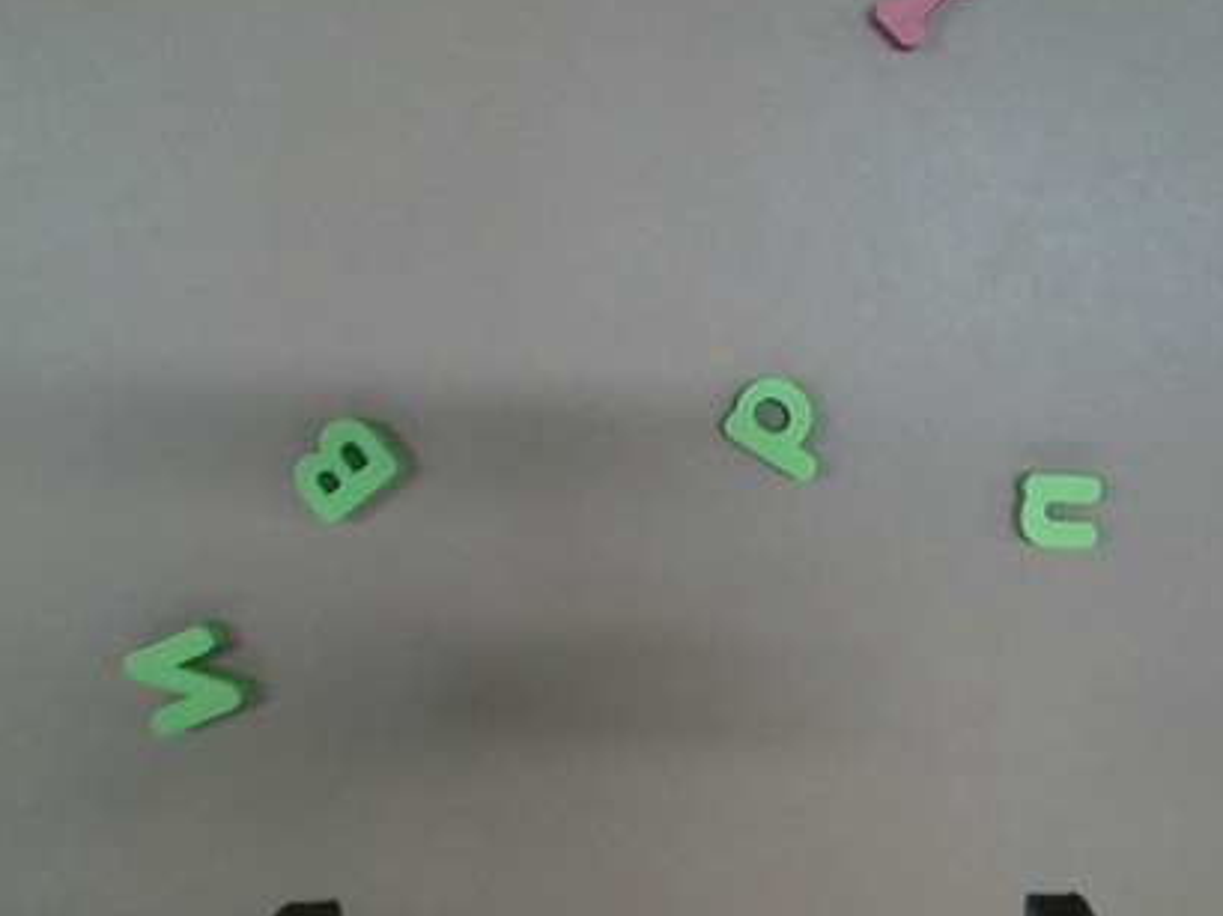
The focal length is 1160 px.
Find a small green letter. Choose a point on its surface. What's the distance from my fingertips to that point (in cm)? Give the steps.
Where the fingertips would meet: pixel (687, 914), depth ≈ 16.4 cm
Small green letter: pixel (774, 443), depth ≈ 36.1 cm
Ahead = object depth - fingertip depth = 36.1 - 16.4 = 19.7 cm
Right of the fingertips ≈ 1.4 cm
Down from the fingertips ≈ -7.6 cm
Straight-line distance = √(ahead² + right² + down²) = √(19.7² + 1.4² + (-7.6)²) = 21.2 cm
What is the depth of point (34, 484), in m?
0.371
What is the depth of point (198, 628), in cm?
37.1
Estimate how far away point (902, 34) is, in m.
0.343
